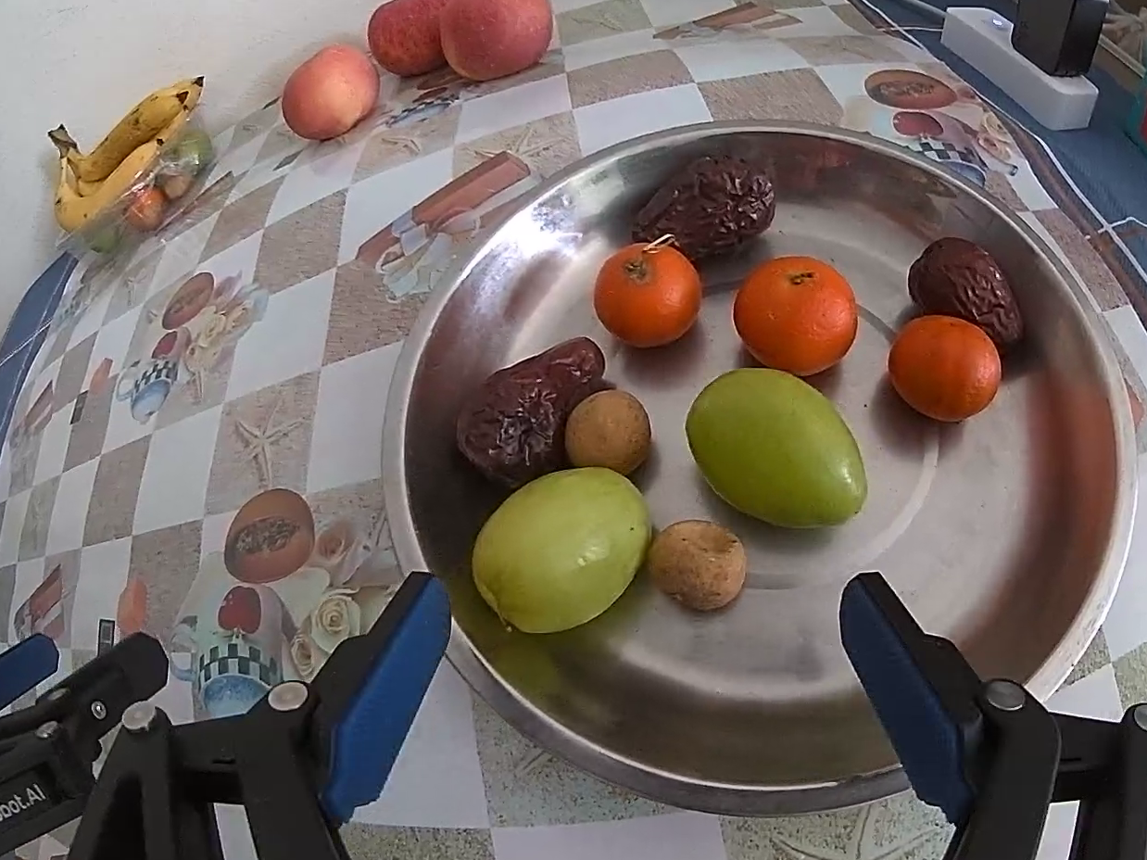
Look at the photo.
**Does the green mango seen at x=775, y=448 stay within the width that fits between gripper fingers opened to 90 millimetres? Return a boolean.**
True

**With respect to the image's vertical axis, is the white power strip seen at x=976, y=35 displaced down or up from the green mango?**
up

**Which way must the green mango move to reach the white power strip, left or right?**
right

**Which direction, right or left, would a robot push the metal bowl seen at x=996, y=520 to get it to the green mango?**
left

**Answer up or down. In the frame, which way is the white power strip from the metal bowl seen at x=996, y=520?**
up

